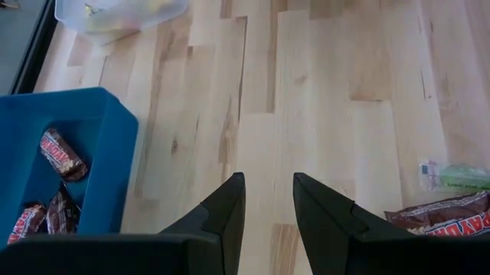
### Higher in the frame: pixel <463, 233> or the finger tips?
The finger tips are higher in the frame.

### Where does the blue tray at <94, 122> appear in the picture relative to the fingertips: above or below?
In the picture, the blue tray at <94, 122> is above the fingertips.

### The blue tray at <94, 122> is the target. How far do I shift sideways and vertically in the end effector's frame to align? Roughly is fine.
It's 23 centimeters left and 4 centimeters down.

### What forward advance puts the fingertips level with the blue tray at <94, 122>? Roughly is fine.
Something like 25 centimeters.

